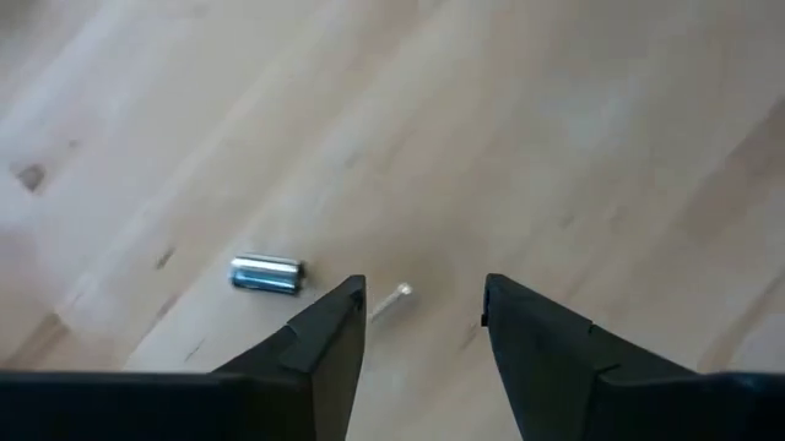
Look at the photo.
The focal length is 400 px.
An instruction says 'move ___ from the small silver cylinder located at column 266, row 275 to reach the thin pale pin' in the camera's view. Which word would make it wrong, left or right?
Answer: Left.
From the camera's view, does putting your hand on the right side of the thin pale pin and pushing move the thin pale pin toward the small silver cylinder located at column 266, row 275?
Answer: Yes.
